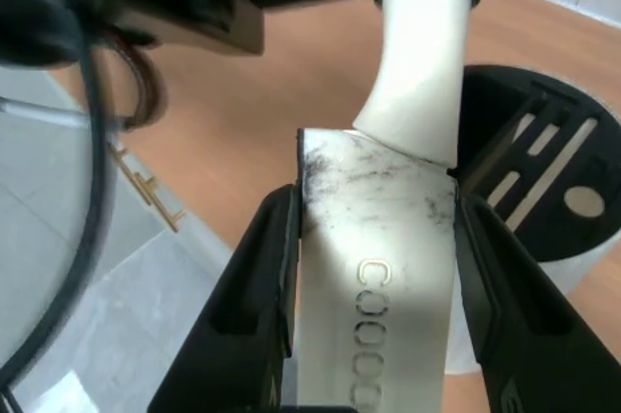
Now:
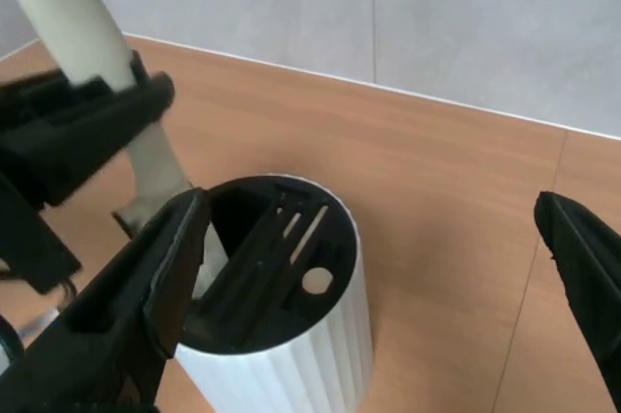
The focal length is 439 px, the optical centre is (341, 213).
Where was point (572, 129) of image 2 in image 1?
out of view
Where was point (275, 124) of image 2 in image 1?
hidden
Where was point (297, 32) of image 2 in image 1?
out of view
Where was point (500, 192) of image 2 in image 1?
out of view
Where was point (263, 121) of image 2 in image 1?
hidden
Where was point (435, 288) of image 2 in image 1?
[618, 249]
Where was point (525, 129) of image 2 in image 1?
out of view
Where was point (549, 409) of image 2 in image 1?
out of view
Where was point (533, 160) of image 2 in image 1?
out of view
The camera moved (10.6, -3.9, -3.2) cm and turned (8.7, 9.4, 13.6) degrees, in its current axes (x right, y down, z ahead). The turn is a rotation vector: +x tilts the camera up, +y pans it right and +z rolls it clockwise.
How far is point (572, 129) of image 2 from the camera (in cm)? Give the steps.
Same point in image 1: out of view, so can't triangulate
Depth by eye ≈ 64.7 cm
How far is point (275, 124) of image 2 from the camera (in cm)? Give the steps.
Same point in image 1: hidden, so can't triangulate
Depth by eye ≈ 73.1 cm
